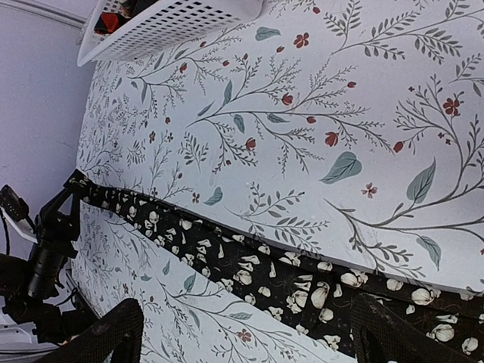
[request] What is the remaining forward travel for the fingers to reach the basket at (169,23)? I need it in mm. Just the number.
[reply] 218
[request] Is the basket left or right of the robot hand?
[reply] left
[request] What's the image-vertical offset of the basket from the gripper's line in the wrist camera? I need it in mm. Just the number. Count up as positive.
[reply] 139
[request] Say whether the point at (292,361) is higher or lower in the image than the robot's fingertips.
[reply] lower
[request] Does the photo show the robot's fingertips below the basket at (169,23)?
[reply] yes
